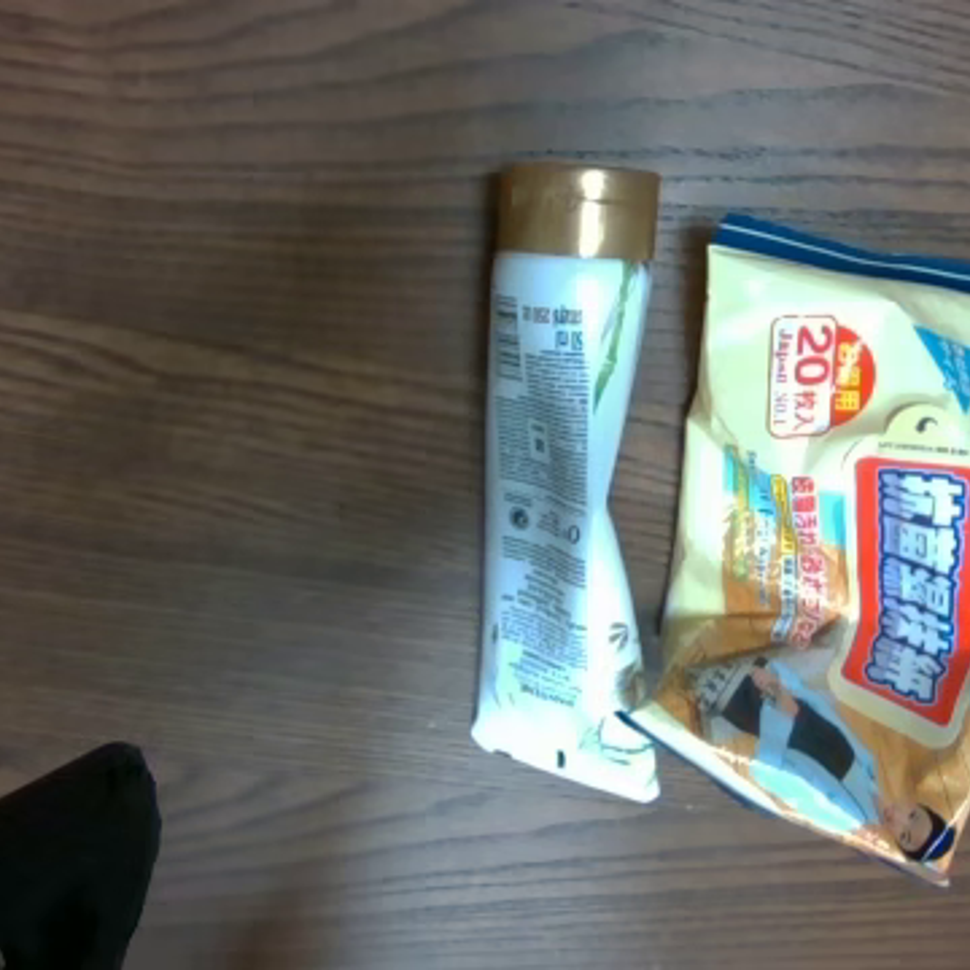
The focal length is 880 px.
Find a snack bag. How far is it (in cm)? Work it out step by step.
Location: (858, 462)
Edge pixels: (799, 822), (891, 256)
Span in the image = √((891 - 799)² + (822 - 256)²) = 573 px
Real span ≈ 18.5 cm
Distance from the camera = focal length × real span / span in the image = 880 × 18.5 / 573 = 28.4 cm
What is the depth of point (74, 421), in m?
0.292
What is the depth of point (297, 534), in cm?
31.1
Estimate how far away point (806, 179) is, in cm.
29.5
